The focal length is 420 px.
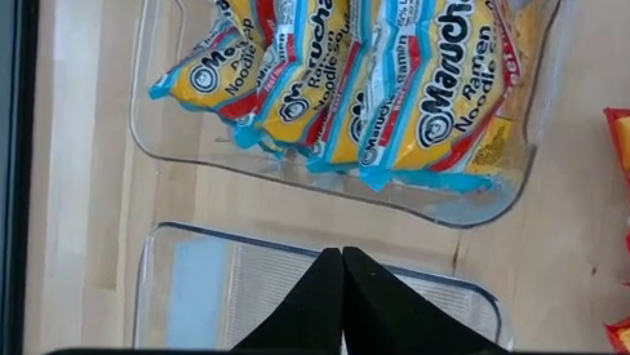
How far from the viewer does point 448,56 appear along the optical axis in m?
0.210

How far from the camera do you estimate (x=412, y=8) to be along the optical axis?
8.32 inches

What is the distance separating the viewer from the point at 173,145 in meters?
0.408

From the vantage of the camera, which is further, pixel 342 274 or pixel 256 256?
pixel 256 256

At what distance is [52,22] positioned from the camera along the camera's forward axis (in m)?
0.467

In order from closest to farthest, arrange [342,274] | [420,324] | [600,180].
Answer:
[420,324] < [342,274] < [600,180]

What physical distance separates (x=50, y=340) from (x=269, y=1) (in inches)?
17.92

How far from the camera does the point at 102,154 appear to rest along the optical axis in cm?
44.2

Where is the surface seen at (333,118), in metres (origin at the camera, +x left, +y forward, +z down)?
(-0.011, 0.266, -0.037)

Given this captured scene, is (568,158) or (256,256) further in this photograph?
(256,256)

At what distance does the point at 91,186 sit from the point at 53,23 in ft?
0.633

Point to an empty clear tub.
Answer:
(265,279)

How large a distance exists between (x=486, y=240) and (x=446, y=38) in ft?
0.535

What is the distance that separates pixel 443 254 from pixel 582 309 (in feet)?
0.313

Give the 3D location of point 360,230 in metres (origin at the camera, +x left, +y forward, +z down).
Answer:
(-0.037, 0.341, 0.043)

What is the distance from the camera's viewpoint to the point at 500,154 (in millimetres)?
260

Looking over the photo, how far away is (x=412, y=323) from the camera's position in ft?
0.216

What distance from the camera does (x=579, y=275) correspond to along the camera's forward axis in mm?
285
